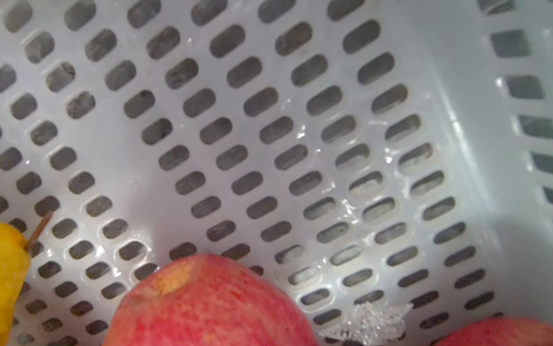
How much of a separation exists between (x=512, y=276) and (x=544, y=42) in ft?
0.26

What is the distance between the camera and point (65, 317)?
12.1 cm

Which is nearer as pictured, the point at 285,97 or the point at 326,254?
the point at 285,97

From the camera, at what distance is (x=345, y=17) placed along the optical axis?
9.9cm

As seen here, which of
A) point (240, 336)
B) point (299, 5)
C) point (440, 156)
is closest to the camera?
point (240, 336)

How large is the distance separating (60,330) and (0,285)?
0.158 feet

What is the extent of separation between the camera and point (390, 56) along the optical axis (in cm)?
10.4

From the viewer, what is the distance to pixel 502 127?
0.11 metres

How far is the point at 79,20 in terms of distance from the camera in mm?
87

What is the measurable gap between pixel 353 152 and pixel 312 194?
1.7 centimetres

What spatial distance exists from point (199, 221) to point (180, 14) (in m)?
0.06

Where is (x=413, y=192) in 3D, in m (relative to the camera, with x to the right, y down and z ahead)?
(0.041, 0.005, 0.120)

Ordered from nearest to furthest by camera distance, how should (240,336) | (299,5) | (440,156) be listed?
(240,336) < (299,5) < (440,156)

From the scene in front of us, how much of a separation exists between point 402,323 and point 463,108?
0.239 feet

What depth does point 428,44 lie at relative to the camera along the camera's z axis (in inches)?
4.07

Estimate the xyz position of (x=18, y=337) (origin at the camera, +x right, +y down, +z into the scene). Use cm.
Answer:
(-10.3, 6.2, 12.0)

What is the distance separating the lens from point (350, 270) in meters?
0.13

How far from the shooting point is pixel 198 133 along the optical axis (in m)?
0.10

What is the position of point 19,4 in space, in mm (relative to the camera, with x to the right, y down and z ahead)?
(-72, -45, 83)

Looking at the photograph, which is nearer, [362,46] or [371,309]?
[362,46]

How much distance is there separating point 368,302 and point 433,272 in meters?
0.02

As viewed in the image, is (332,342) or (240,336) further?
(332,342)

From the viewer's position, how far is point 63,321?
0.12 m
